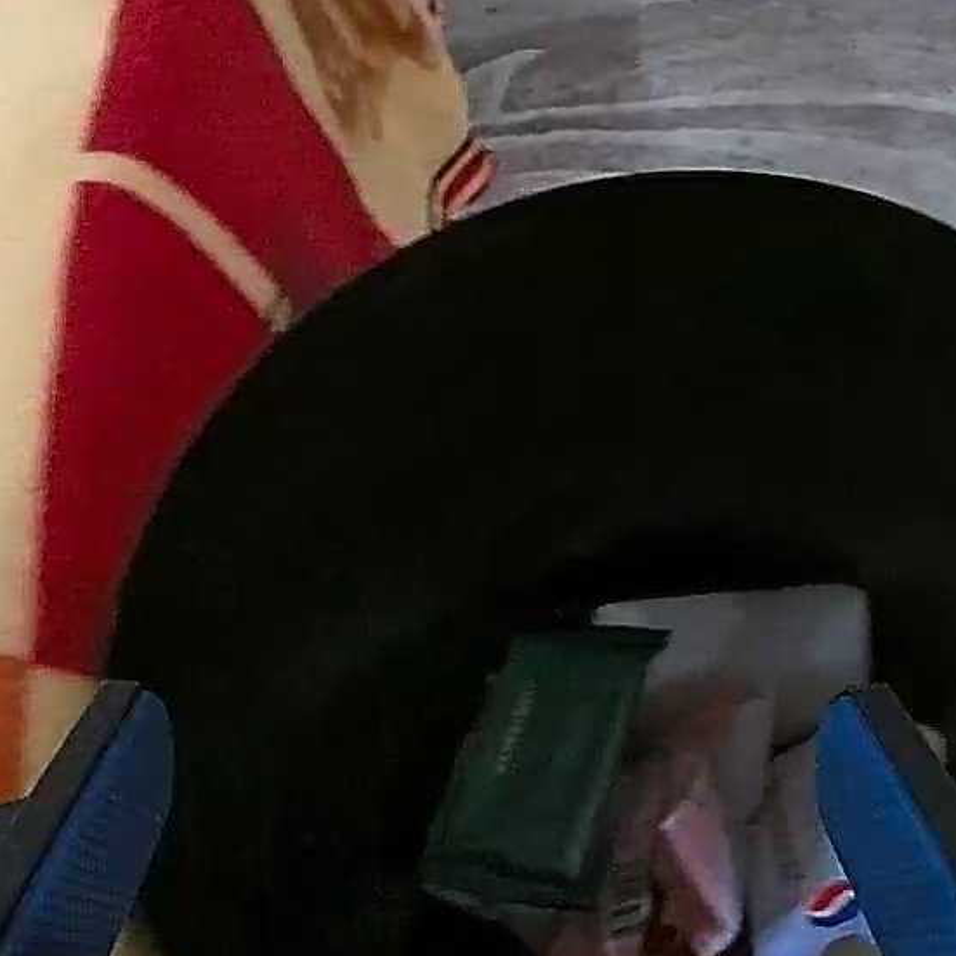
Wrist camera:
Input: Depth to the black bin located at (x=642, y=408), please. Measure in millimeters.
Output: 274 millimeters.
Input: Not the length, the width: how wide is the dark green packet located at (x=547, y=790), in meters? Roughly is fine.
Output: 0.04 meters.
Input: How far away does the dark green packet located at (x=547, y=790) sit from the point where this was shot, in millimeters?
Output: 276 millimeters.
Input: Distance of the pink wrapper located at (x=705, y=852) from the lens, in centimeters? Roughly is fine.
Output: 26 centimeters.
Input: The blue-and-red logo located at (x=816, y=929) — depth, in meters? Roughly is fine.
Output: 0.25 meters.
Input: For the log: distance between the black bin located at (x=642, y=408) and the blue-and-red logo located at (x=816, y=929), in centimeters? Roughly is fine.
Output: 15 centimeters.
